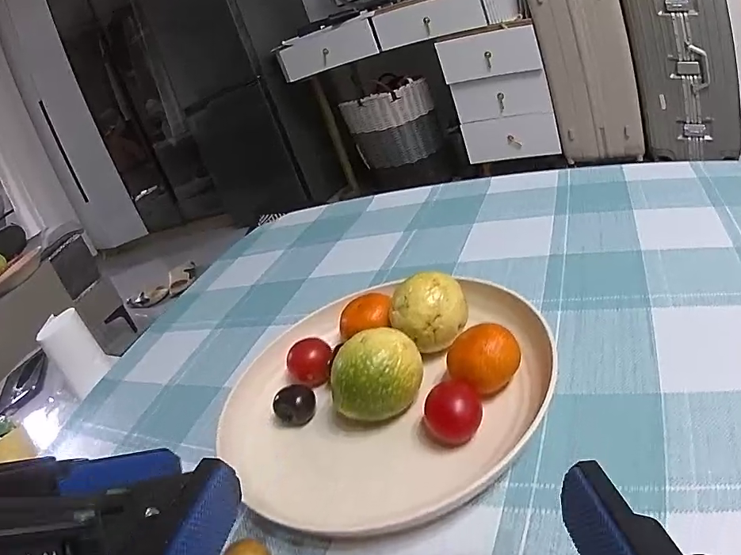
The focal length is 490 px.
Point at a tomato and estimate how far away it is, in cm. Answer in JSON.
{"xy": [454, 408], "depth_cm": 24.2}
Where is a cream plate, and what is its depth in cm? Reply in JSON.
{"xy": [330, 476], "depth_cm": 26.1}
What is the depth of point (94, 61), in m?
2.234
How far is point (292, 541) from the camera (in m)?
0.236
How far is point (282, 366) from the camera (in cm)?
33.7
